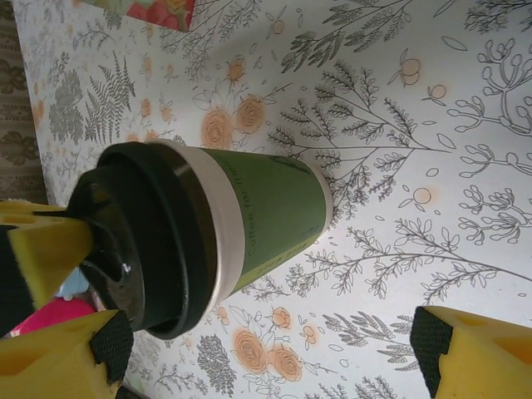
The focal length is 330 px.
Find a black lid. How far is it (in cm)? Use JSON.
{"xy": [145, 268], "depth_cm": 11.4}
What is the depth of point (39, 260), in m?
0.13
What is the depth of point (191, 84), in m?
0.29
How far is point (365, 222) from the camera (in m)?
0.20
